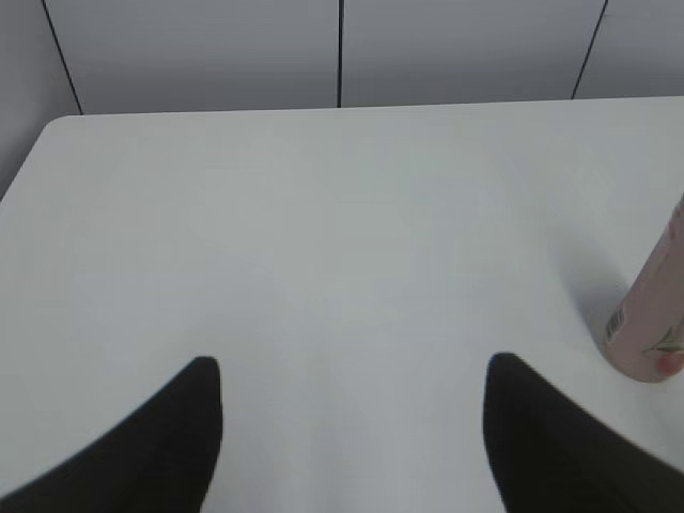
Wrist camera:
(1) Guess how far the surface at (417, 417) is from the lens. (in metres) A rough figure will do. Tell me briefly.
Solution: Roughly 0.39 m from the viewpoint.
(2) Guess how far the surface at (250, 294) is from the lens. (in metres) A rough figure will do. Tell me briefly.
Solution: Roughly 0.47 m from the viewpoint.
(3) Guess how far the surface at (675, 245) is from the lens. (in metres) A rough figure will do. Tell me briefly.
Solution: Roughly 0.35 m from the viewpoint.
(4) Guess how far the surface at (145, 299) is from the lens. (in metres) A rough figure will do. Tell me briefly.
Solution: Roughly 0.46 m from the viewpoint.
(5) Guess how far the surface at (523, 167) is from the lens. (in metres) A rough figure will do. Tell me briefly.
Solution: Roughly 0.63 m from the viewpoint.
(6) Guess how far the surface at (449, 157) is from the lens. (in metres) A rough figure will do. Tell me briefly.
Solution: Roughly 0.64 m from the viewpoint.
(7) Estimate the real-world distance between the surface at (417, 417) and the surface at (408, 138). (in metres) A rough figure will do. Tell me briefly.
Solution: approx 0.38 m
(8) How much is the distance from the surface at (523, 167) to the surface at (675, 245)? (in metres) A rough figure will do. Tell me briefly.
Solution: Approximately 0.29 m.
